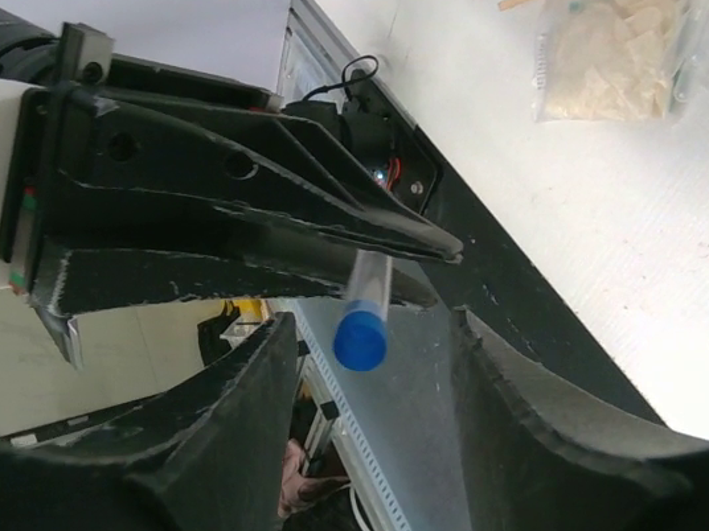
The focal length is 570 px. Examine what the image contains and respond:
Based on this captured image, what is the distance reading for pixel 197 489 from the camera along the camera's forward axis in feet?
0.205

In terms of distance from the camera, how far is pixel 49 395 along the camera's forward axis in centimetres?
252.6

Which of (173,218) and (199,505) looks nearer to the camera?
(199,505)

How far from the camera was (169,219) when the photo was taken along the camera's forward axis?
0.182 m

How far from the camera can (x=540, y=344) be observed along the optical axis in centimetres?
49.7

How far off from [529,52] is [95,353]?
104.25 inches

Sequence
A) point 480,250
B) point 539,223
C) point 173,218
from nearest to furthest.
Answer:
point 173,218
point 539,223
point 480,250

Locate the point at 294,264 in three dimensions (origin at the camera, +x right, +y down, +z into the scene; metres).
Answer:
(-0.019, 0.000, 0.187)

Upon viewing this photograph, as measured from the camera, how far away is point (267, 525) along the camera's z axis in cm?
10.0

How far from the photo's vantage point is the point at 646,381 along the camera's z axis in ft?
1.338

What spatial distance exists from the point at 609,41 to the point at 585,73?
0.082 feet

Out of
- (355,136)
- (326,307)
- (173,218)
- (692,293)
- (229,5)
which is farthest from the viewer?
(326,307)

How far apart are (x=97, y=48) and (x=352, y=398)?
0.757m

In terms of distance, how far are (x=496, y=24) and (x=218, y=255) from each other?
15.49 inches

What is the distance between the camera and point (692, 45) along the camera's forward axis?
0.332 meters

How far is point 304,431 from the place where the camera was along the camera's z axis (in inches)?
40.52

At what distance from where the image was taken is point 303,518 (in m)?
1.034

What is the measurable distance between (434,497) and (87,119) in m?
0.665

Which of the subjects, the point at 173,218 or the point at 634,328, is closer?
the point at 173,218

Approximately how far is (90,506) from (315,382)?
3.090ft

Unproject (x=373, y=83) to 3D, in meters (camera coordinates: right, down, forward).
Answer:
(0.023, -0.209, 0.649)

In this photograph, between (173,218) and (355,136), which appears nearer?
(173,218)

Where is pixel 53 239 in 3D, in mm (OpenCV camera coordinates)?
(-79, -7, 152)
